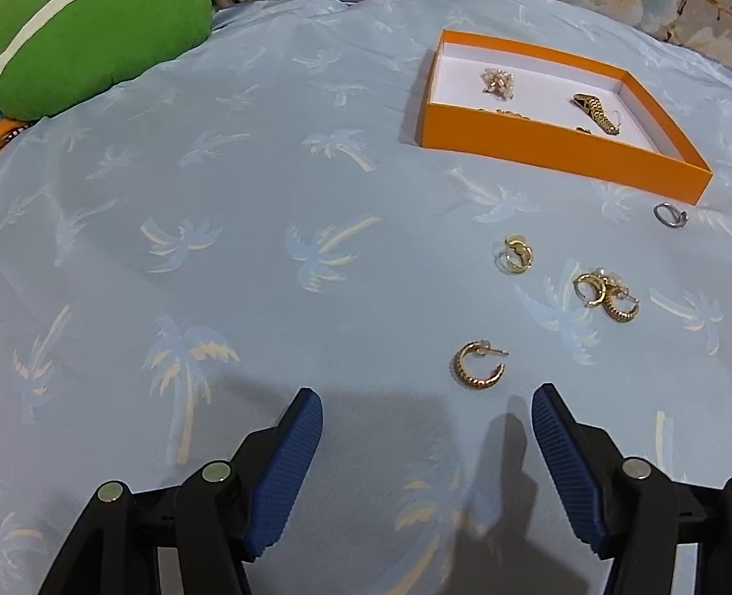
From where this photo was taken, how far away is the spot at (104, 392)? Tell me briefly.

0.131 m from the camera.

what is distance between the spot at (184, 102) and the spot at (332, 19)
Tell me briefly.

roughly 0.215 m

I'd like the distance from the camera to the spot at (473, 483). Tell me briefly.

0.113 m or so.

Tell me the distance from the camera to the spot at (504, 191). Answer in a sentence.

I'd estimate 0.207 m.

Please tell me the depth of the spot at (554, 110) as seen from the camera. Answer in a sentence.

The depth is 0.285 m.

